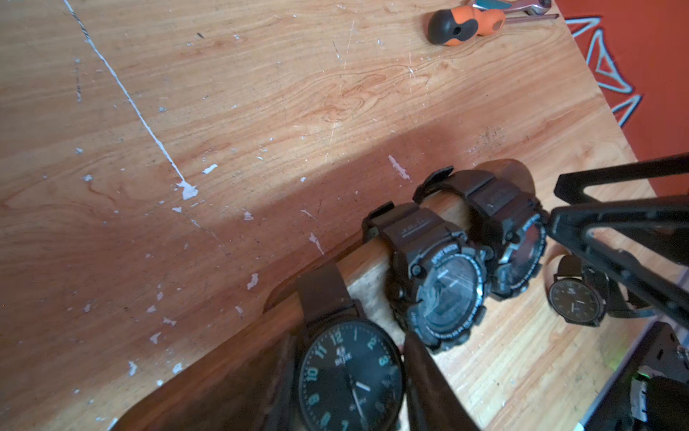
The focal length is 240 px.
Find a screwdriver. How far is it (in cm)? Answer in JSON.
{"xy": [455, 24], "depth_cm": 24.7}
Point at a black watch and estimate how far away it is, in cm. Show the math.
Pixel: (434, 292)
Endpoints: (385, 288), (485, 248)
Size in pixels = √((485 − 385)² + (288 − 248)²) = 108 px
Actual size ≈ 5.1 cm
Distance from the camera = focal length × actual size ÷ size in pixels = 240 × 5.1 ÷ 108 = 11.3 cm
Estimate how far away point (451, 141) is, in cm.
25.6
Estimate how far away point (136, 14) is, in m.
0.18
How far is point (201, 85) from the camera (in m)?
0.19
